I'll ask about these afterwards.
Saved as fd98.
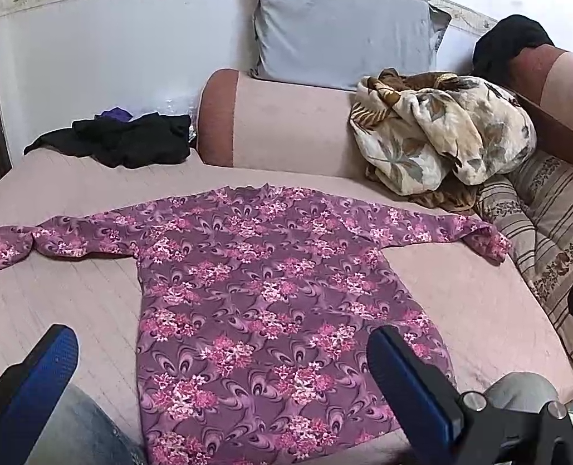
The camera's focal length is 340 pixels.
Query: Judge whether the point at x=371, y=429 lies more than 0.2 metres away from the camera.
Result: Yes.
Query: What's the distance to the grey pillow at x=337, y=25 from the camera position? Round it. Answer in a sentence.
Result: From the viewpoint of this photo, the grey pillow at x=337, y=25 is 0.88 metres away.
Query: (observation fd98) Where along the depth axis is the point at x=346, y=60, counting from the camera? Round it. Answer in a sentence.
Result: Along the camera's viewing axis, the point at x=346, y=60 is 0.92 metres out.
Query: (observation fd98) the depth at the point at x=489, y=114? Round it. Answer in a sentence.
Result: The camera is separated from the point at x=489, y=114 by 0.73 metres.
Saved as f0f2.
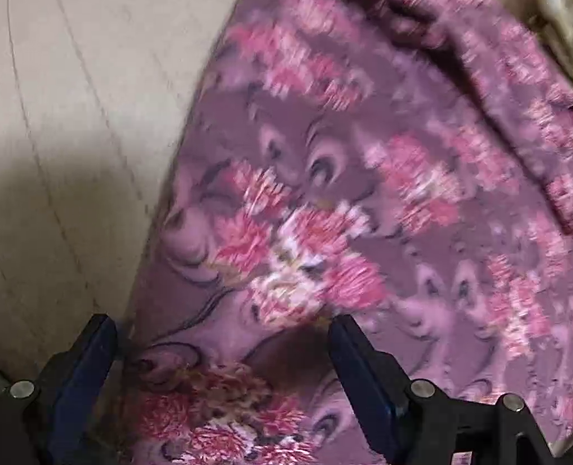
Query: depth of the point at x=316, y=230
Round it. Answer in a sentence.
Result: The scene depth at the point at x=316, y=230 is 0.13 metres.
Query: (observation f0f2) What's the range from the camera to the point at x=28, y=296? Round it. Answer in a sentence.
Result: Along the camera's viewing axis, the point at x=28, y=296 is 0.09 metres out.
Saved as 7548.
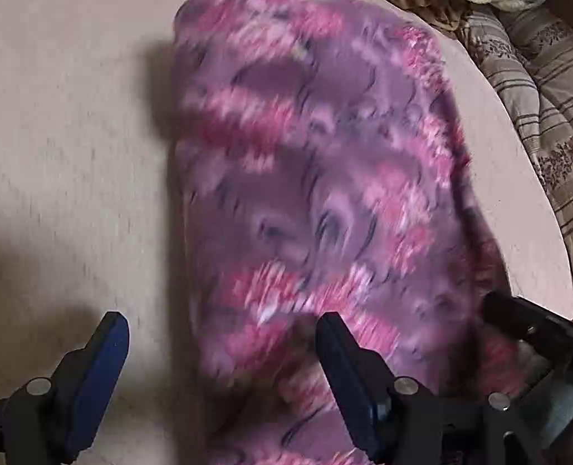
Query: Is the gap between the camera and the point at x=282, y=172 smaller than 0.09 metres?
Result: No.
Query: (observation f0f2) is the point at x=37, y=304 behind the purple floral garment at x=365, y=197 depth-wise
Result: No.
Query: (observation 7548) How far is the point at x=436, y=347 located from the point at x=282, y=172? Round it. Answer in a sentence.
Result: As the crow flies, the point at x=436, y=347 to the point at x=282, y=172 is 0.13 metres.
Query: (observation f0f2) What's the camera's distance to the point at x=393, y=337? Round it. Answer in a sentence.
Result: The distance between the lens and the point at x=393, y=337 is 0.13 metres.
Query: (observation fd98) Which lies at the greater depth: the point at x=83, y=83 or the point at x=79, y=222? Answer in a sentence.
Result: Between the point at x=83, y=83 and the point at x=79, y=222, the object deeper in the scene is the point at x=83, y=83.
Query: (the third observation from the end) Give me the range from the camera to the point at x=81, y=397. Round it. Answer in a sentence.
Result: From where the picture was taken, the point at x=81, y=397 is about 0.24 metres away.
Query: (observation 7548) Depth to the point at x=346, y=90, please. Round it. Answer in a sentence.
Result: The distance between the camera and the point at x=346, y=90 comes out to 0.17 metres.
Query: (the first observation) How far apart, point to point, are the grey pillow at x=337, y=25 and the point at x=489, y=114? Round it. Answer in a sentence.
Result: The real-world distance between the grey pillow at x=337, y=25 and the point at x=489, y=114 is approximately 0.50 metres.
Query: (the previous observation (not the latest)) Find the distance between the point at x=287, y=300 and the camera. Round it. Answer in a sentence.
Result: The point at x=287, y=300 appears at a camera distance of 0.12 metres.
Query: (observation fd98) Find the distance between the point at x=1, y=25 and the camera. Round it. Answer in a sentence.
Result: The point at x=1, y=25 is at a depth of 0.74 metres.
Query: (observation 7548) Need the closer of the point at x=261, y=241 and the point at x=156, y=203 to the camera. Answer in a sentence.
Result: Of the point at x=261, y=241 and the point at x=156, y=203, the lower depth value goes to the point at x=261, y=241.
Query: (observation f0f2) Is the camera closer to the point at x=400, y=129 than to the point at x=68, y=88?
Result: No.
